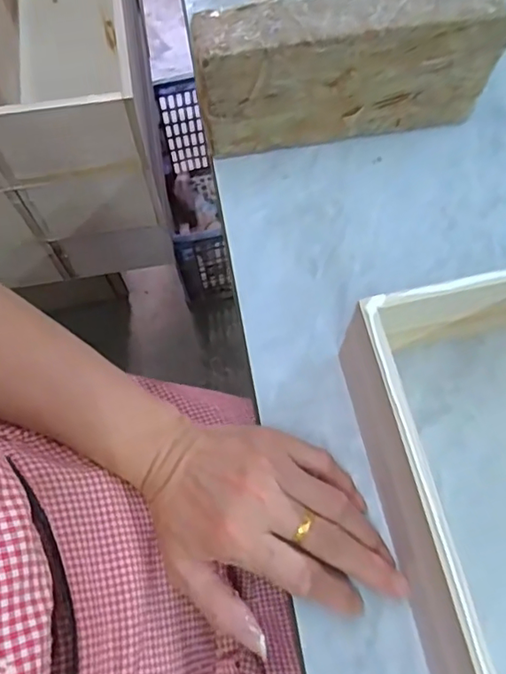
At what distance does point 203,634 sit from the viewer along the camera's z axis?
375 millimetres

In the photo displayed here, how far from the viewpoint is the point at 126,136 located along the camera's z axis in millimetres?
470

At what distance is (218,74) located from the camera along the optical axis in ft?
1.187

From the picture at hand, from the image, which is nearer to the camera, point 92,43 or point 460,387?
point 460,387

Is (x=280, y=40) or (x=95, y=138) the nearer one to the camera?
(x=280, y=40)

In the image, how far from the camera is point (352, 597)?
313 millimetres

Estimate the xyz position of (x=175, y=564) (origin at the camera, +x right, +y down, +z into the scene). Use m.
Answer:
(-0.045, 0.131, 0.326)

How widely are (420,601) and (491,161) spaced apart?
324 millimetres

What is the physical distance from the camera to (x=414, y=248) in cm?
41.1

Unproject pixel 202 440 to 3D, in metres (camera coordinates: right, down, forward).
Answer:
(-0.032, 0.065, 0.353)

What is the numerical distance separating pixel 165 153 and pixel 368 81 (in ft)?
2.825

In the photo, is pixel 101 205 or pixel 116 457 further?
pixel 101 205

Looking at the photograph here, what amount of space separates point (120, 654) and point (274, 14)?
0.394 m

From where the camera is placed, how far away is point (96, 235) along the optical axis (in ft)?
1.940

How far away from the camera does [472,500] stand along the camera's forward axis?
1.159ft

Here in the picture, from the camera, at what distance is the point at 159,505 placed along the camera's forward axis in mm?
336

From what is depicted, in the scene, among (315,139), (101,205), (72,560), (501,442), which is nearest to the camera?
(72,560)

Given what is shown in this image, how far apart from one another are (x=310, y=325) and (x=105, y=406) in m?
0.145

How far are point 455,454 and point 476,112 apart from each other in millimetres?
277

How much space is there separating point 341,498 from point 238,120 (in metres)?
0.267

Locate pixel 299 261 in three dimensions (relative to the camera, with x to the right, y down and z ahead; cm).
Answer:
(3.3, -5.4, 40.6)

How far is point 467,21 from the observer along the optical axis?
35.7cm

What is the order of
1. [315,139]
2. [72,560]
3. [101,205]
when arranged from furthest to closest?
[101,205]
[315,139]
[72,560]
